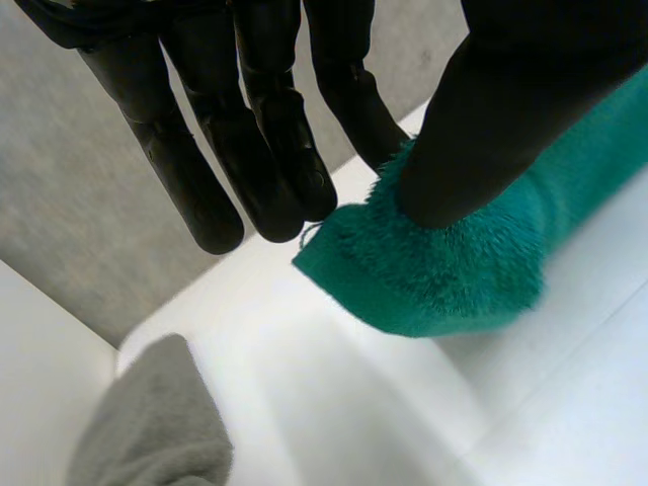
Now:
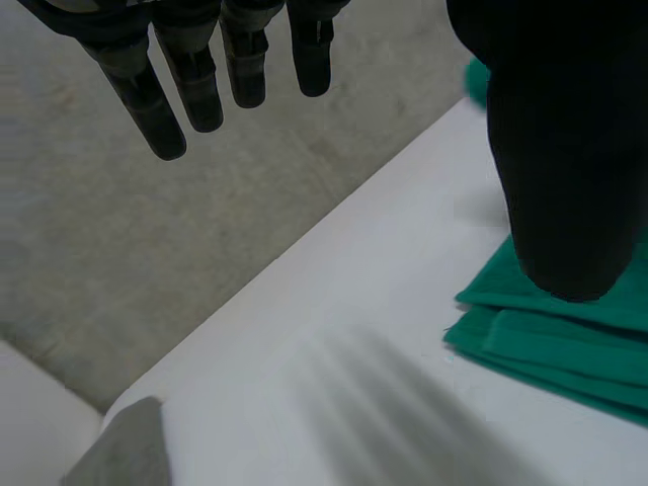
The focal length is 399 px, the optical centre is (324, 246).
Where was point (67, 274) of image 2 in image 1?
[81, 207]
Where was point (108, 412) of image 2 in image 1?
[124, 346]
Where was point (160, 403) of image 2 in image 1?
[185, 339]
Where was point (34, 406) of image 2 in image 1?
[57, 337]
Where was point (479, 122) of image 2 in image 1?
hidden
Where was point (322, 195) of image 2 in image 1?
[341, 144]
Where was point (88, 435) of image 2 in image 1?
[107, 367]
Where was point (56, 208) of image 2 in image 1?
[70, 136]
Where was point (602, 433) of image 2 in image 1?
out of view
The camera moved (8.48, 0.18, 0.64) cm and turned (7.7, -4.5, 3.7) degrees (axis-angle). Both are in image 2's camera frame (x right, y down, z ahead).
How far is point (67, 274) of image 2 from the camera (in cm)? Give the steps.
Same point in image 1: (81, 207)
Lens distortion: small
With the camera's turn undone = (81, 207) rotated by (-7.7, 4.5, -3.7) degrees = (122, 275)
Shift in x = 122 - 67 = 55 px
Pixels from centre = 122 - 324 = -202 px
Depth = (focal length * move right - pixels from centre * move ahead) / shift = (399 * 8.48 - (-202) * 0.64) / 55 = (3383.52 - (-129.28)) / 55 = 3512.8 / 55 = 63.9 cm
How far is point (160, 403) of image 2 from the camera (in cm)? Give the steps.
Same point in image 1: (185, 339)
Lens distortion: small
With the camera's turn undone = (185, 339) rotated by (-7.7, 4.5, -3.7) degrees = (222, 403)
Shift in x = 222 - 160 = 62 px
Pixels from centre = 222 - 324 = -102 px
Depth = (focal length * move right - pixels from centre * move ahead) / shift = (399 * 8.48 - (-102) * 0.64) / 62 = (3383.52 - (-65.28)) / 62 = 3448.8 / 62 = 55.6 cm
